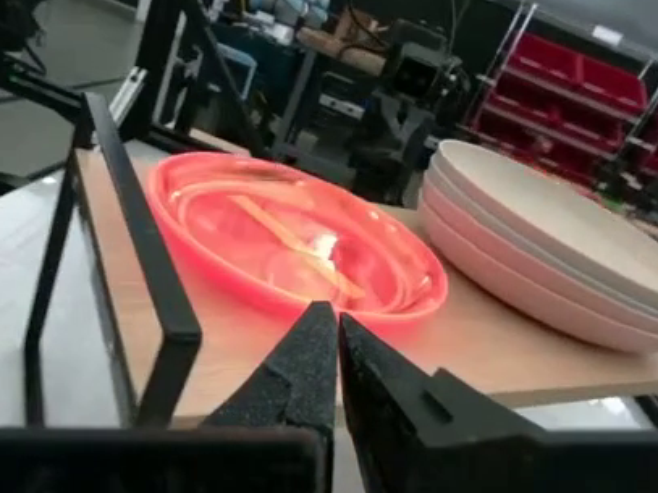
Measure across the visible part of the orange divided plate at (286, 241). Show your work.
Actual span ≈ 14.1 cm
Opposite edges: (149, 185), (438, 305)
Span in pixels = √((438 - 149)² + (305 - 185)²) = 313 px
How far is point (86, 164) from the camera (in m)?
0.270
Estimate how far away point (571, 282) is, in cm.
26.8
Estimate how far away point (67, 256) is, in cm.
44.9
